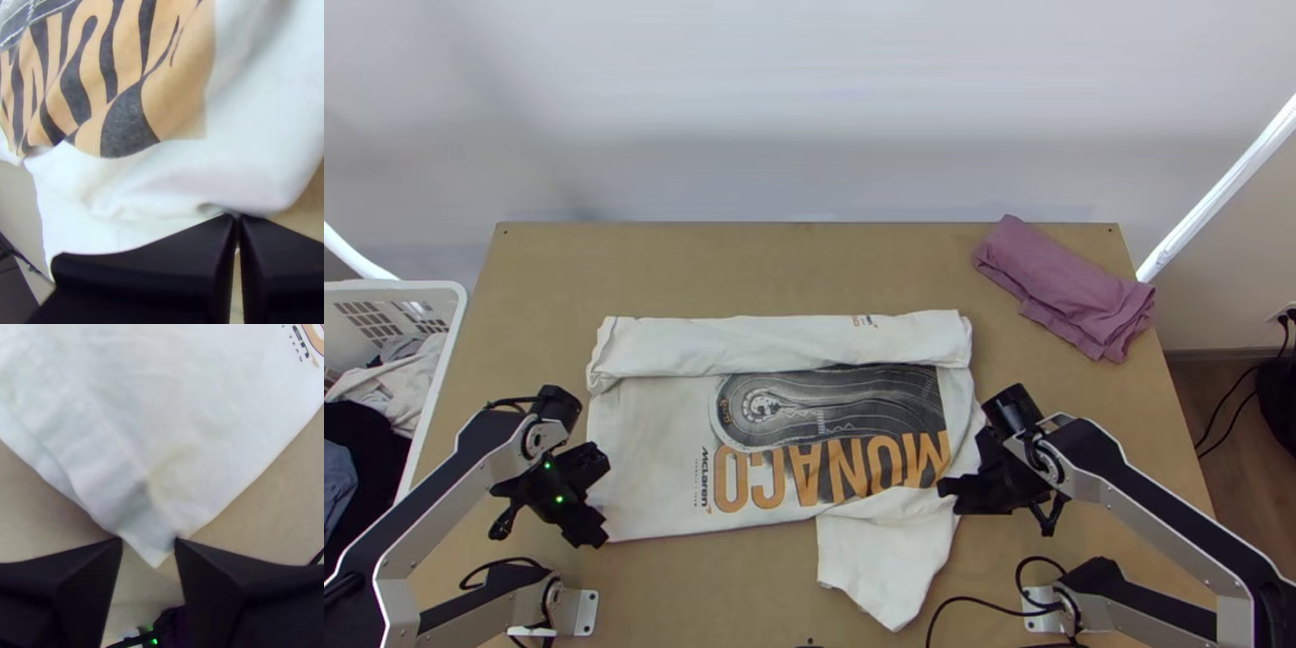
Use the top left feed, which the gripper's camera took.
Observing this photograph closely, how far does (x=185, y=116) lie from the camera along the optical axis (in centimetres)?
10.3

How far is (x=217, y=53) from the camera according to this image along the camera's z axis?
0.086 m

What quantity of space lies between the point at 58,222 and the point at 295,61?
0.606 feet

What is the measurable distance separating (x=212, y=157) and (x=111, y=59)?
0.242ft

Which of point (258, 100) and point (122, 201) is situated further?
point (122, 201)

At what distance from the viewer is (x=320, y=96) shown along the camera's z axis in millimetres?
74

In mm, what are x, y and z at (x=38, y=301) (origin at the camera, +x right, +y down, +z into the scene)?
(-310, 311, 507)

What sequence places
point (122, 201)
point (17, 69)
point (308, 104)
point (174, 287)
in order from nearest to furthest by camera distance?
point (174, 287), point (308, 104), point (122, 201), point (17, 69)

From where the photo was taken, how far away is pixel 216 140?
9.9cm

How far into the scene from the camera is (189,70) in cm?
9.2

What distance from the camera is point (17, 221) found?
0.353 meters

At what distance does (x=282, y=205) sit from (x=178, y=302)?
6.6 cm

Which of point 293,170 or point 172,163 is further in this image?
point 172,163

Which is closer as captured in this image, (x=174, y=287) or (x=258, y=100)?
(x=174, y=287)

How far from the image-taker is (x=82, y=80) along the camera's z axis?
0.143 metres

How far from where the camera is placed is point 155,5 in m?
0.107

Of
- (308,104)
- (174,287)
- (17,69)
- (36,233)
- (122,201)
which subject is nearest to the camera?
(174,287)

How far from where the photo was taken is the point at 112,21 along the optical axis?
0.407 ft

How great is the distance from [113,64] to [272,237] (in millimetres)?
109

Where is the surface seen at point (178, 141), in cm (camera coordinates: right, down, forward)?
(0.7, -0.9, 10.9)

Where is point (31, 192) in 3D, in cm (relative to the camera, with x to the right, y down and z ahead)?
(-15.1, 3.4, 27.5)

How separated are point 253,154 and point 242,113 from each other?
0.051 feet

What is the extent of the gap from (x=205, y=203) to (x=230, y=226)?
0.027m
